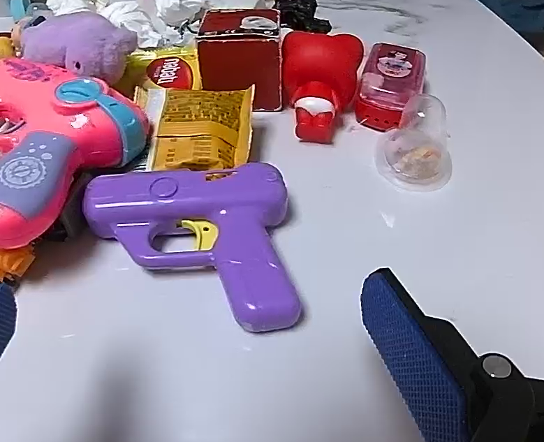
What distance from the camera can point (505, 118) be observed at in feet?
0.868

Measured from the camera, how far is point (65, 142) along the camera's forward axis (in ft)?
0.569

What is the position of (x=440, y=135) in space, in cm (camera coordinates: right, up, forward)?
(9.6, 4.4, 22.5)

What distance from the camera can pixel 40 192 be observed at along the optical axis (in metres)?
0.152

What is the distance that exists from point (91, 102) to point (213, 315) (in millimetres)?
113

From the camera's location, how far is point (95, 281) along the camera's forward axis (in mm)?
177

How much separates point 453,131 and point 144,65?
0.704 ft

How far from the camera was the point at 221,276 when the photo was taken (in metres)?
0.168

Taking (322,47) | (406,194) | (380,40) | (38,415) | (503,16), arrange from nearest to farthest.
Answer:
(38,415) < (406,194) < (322,47) < (380,40) < (503,16)

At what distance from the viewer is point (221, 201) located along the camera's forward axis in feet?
0.601

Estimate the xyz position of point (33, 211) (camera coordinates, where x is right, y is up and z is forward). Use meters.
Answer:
(-0.091, 0.002, 0.147)

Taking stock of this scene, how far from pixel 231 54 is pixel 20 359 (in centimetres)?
19.5

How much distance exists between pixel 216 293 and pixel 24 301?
0.284 feet

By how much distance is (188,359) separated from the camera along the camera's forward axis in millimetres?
156

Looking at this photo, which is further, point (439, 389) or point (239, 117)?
point (239, 117)

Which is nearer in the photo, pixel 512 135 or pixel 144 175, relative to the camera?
pixel 144 175

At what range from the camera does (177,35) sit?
1.070 feet
